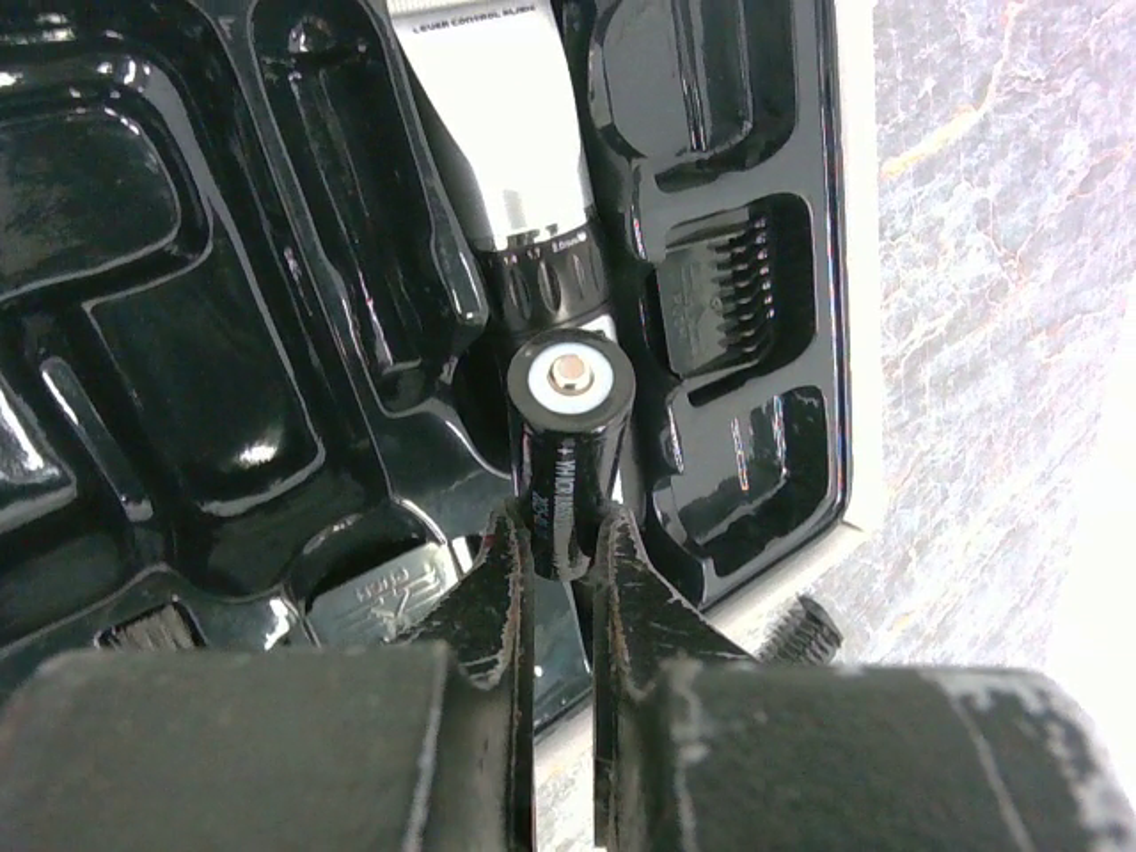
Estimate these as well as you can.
<question>To give the silver-and-black clipper more sideways clearance from the comb attachment, which way should the silver-and-black clipper be slid in the image, right or left?</question>
<answer>left</answer>
<question>Which way, leftward or rightward in the camera's view, must the comb attachment be slid to knock into the silver-and-black clipper?</question>
<answer>leftward</answer>
<question>In top-left-origin pixel coordinates, is the y of the comb attachment minus the y of the tiny black cylinder at (568,426) positive or negative?</question>
<answer>negative</answer>
<question>To protect a centred gripper from the black moulded tray at (213,355), on which side should a bumper pad go, left or right?</question>
<answer>left</answer>
